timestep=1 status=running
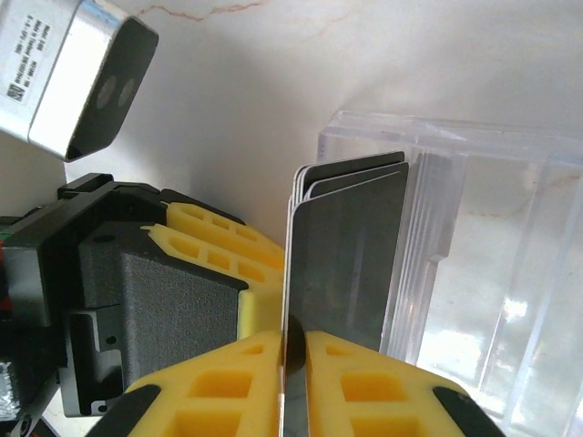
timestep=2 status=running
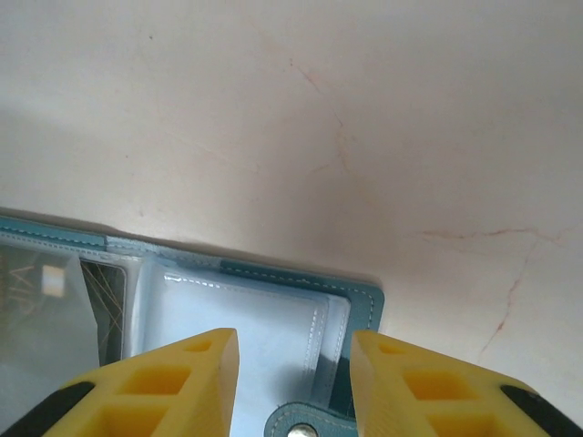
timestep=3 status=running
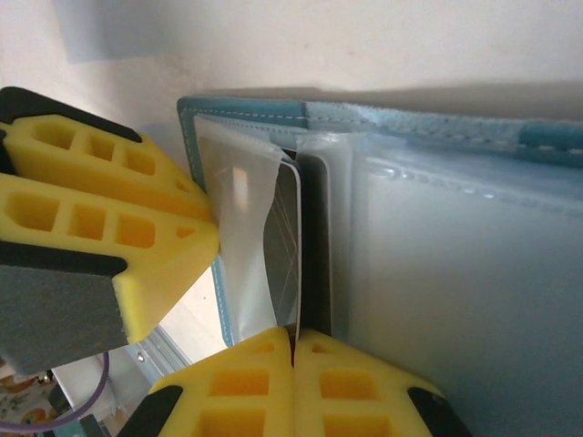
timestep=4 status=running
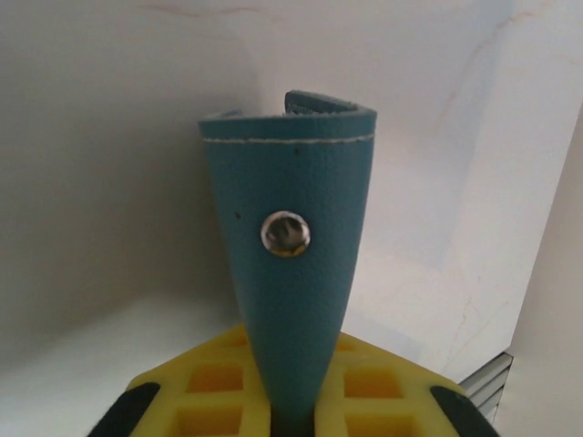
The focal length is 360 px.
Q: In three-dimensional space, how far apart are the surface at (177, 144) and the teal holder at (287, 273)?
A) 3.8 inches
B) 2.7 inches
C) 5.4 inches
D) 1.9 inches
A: B)
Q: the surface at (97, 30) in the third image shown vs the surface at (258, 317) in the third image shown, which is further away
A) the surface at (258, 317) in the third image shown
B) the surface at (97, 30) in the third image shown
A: B)
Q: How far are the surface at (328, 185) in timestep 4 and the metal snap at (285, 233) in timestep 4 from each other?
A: 0.4 inches
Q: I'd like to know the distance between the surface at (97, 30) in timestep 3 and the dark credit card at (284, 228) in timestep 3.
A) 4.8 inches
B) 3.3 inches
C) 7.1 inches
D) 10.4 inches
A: A)
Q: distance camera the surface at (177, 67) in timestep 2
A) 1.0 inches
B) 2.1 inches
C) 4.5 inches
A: C)
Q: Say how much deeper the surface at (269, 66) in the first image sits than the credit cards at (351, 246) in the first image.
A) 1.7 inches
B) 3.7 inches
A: A)
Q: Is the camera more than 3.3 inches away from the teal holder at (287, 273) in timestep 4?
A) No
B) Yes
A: A)
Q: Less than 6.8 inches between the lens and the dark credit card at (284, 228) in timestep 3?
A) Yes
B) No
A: A)
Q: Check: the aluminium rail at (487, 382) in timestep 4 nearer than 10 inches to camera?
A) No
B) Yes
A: A)
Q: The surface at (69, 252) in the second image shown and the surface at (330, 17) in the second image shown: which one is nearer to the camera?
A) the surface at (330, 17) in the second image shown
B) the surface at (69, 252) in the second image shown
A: A)
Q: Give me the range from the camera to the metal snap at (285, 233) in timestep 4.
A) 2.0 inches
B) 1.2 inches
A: A)
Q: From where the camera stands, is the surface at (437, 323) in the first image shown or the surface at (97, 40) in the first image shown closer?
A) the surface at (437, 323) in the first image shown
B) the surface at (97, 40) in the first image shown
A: B)
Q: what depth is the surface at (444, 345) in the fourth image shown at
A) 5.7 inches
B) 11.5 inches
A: B)
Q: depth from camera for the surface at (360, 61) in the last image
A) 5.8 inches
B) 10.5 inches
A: A)
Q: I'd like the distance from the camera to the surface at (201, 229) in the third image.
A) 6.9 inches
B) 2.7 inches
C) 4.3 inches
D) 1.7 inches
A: C)
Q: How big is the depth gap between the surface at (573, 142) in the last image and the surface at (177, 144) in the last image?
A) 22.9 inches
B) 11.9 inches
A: B)
